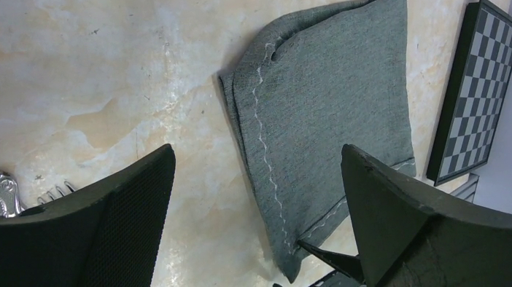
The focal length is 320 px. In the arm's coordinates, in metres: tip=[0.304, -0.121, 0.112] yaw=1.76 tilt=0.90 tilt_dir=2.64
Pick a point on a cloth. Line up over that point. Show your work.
Cloth: at (316, 94)
Spot straight below the gripper: (171, 115)
Error right in the picture ≈ 0.145 m
Error up in the picture ≈ 0.002 m
Picture right, in the arm's axes = (cos(yaw), sin(yaw)) = (cos(1.76), sin(1.76)) = (-0.188, 0.982)
Picture up, in the arm's axes = (-sin(yaw), cos(yaw)) = (-0.982, -0.188)
Move = error right × picture right + error up × picture up = 0.145 × (-0.188, 0.982) + 0.002 × (-0.982, -0.188) = (-0.029, 0.142) m
New position = tip + move = (0.304, -0.121) + (-0.029, 0.142) = (0.275, 0.021) m
Length of the move = √((-0.029)² + 0.142²) = 0.145 m
Already lined up (within 0.02 m)? 0.145 ≥ 0.02, so no
